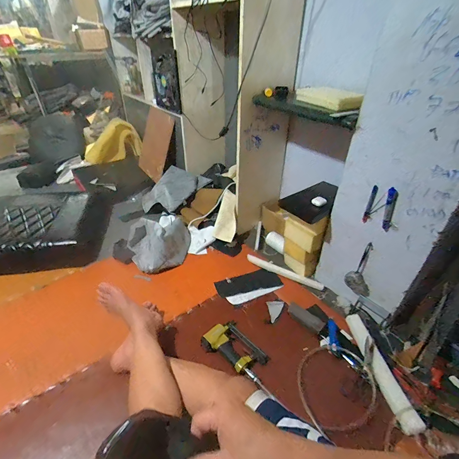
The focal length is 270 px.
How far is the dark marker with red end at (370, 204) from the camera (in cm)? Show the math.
Endpoints: (375, 185), (364, 223)
Actual span ≈ 12.6 cm
Span in pixels = √((375 - 364)² + (223 - 185)²) = 40 px
Depth = focal length · actual span / span in pixels = 270 · 12.6 / 40 = 85.0 cm
